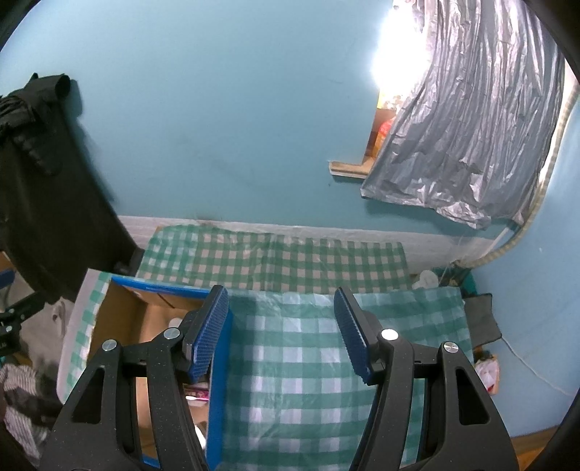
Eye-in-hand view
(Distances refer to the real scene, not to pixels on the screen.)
Q: I want to know how far pixel (183,256) is from pixel (397,170).
A: 879 millimeters
Q: Quick one: pixel (183,256) or pixel (128,74), which is farther out from the camera?
A: pixel (183,256)
Q: Report the depth value at pixel (237,377).
A: 335 millimeters
Q: depth of pixel (397,170)
A: 602 millimeters
Q: What's the length of the vector from pixel (187,145) to pixel (237,377)?
A: 672 millimeters
Q: Where along the depth axis is pixel (389,272), counting from the camera?
A: 848 millimeters
